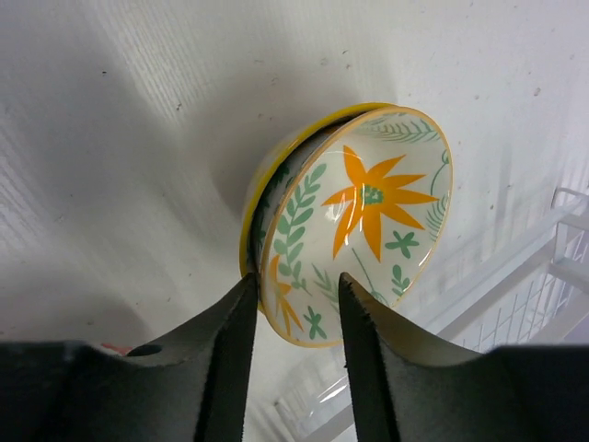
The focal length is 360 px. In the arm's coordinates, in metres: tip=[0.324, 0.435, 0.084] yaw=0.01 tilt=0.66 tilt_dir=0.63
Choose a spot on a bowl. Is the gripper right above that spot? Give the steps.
Bowl: at (361, 211)
Going straight down, the gripper lands at: (233, 208)
Error right in the picture ≈ 0.071 m
Error up in the picture ≈ -0.010 m
Picture right, in the arm's axes = (cos(yaw), sin(yaw)) = (cos(0.01), sin(0.01)) = (1.000, 0.010)
Picture up, in the arm's axes = (-sin(yaw), cos(yaw)) = (-0.010, 1.000)
Move = error right * picture right + error up * picture up = 0.071 * (1.000, 0.010) + (-0.010) * (-0.010, 1.000) = (0.071, -0.009) m
Target = tip + move = (0.324, 0.435) + (0.071, -0.009) = (0.395, 0.426) m
Distance to move = sqrt(0.071^2 + (-0.009)^2) = 0.072 m
Lined up (within 0.02 m)? 0.072 >= 0.02, so no
